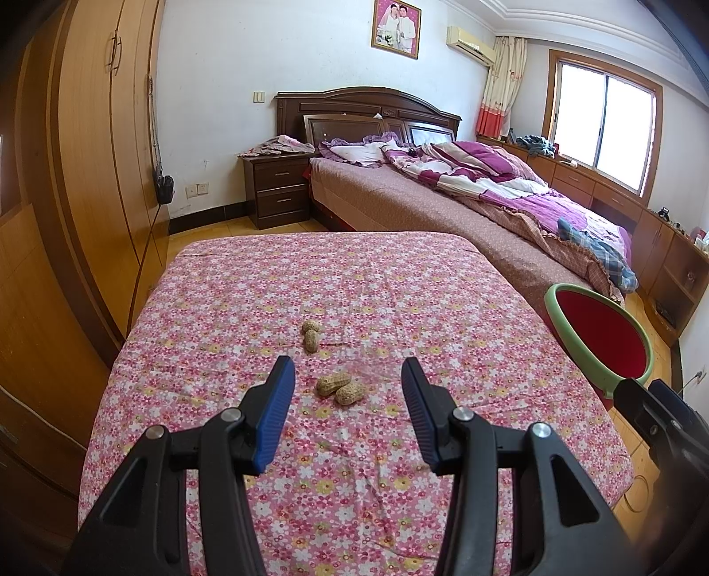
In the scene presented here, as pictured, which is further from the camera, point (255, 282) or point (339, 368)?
point (255, 282)

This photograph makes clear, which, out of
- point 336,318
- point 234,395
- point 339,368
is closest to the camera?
point 234,395

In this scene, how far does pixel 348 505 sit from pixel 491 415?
0.152m

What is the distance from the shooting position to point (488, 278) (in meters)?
0.413

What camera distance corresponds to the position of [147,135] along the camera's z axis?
0.974 meters

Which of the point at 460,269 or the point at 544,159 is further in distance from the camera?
the point at 544,159

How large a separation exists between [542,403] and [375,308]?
9.08 inches

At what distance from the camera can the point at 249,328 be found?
11.48 inches

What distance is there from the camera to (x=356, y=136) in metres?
1.978

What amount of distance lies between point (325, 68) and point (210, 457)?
2436 millimetres

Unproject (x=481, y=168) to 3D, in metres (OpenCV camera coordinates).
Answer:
(0.851, -0.818, 1.505)

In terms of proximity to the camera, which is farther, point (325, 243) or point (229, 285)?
point (325, 243)

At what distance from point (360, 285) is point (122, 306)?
624 millimetres

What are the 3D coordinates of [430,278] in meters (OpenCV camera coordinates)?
(0.120, -0.022, 0.401)

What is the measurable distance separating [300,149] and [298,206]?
1.389 feet

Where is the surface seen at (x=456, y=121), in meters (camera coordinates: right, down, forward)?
(1.226, -2.004, 2.546)

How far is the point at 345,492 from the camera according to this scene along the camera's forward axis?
0.162m

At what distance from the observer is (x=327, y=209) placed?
171.2cm

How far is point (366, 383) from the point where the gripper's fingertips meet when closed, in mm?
127

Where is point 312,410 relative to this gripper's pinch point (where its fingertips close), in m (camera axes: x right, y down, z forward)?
(-0.034, 0.068, 0.089)

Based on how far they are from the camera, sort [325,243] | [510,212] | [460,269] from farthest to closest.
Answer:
[510,212], [325,243], [460,269]

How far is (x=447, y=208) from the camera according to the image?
3.409 ft

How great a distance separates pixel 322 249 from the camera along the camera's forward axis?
44.9 cm

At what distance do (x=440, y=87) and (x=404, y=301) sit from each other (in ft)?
10.010

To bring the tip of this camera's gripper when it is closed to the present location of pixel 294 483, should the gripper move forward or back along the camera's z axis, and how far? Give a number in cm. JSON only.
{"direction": "forward", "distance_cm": 3.4}

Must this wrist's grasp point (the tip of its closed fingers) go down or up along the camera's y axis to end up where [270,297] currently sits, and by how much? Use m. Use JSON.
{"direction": "up", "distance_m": 0.029}

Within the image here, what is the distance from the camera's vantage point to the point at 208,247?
1.442ft
